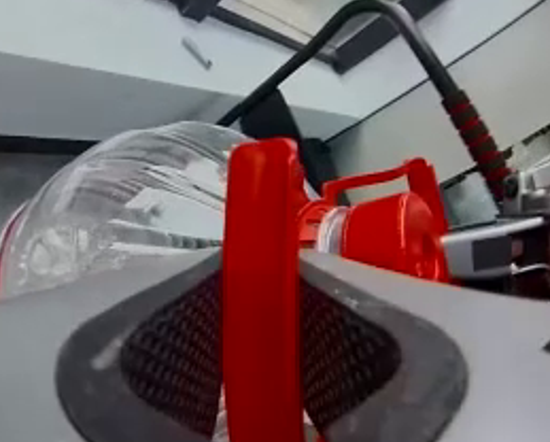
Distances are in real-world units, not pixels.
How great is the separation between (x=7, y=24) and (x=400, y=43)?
1423 millimetres

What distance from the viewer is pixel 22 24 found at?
0.371 m

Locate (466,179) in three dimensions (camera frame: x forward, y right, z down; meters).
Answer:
(1.421, 0.892, -0.143)

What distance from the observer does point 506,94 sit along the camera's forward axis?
3.473 ft

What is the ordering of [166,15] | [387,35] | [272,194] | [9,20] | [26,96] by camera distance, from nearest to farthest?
[272,194] < [9,20] < [26,96] < [166,15] < [387,35]

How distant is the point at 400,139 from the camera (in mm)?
1355

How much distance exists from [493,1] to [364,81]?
66.7 cm

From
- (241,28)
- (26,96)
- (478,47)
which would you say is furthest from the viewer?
(478,47)

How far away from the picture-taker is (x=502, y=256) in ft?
0.671

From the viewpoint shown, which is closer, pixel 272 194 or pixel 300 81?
pixel 272 194

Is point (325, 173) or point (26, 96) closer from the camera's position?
point (26, 96)

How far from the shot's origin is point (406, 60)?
4.049ft

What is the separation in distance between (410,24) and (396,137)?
3.356 ft

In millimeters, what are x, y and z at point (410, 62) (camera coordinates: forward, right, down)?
(1229, 612, -645)

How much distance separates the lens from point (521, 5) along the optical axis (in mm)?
902

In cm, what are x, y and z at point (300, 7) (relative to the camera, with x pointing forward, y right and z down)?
(102.4, 11.2, -78.8)

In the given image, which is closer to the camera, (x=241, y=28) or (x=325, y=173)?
(x=241, y=28)

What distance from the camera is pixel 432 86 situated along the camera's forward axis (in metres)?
1.215

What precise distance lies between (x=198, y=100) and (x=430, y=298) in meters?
0.757

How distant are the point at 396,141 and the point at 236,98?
0.855m

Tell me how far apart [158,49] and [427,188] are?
62.5cm

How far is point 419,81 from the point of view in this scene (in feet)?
4.041

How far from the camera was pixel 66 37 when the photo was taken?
438mm
